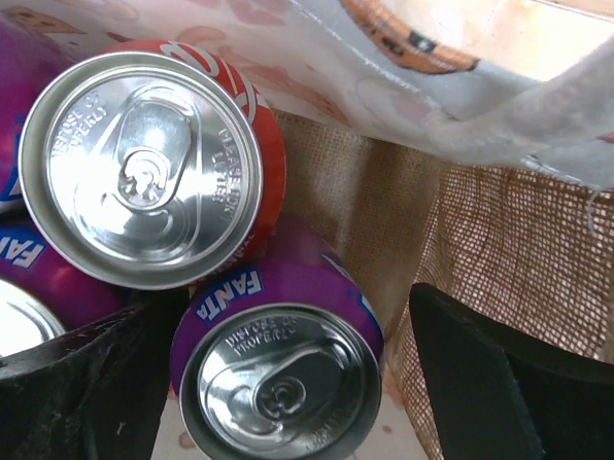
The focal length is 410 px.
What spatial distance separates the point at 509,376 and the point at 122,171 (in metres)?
0.09

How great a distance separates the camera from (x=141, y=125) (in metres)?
0.09

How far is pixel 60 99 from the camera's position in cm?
8.7

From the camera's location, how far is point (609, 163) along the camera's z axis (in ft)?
0.28

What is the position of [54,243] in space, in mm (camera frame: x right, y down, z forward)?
(-57, 3, 91)

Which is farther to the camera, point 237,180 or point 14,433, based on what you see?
point 237,180

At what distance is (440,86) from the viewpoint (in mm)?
71

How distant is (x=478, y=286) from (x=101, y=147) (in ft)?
0.44

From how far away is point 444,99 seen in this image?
0.251ft

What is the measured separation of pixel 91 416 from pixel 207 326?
3.0 cm

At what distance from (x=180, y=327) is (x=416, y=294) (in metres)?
0.08

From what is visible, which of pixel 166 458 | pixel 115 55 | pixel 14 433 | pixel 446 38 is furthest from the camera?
pixel 446 38

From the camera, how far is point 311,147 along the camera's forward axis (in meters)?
0.20

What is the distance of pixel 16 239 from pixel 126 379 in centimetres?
4.5

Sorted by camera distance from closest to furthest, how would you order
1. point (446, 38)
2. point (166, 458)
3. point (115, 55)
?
point (115, 55) → point (166, 458) → point (446, 38)

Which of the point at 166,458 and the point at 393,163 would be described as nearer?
the point at 166,458

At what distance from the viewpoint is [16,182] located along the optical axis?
3.99 inches

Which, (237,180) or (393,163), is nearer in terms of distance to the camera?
(237,180)

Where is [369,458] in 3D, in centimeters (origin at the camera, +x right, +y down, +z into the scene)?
(2.1, 7.8, 13.5)

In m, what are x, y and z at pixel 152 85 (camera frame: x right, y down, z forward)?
(-0.033, -0.031, 0.088)

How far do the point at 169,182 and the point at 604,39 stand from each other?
0.782ft

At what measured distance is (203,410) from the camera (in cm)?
10.2

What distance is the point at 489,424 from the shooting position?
0.09 metres
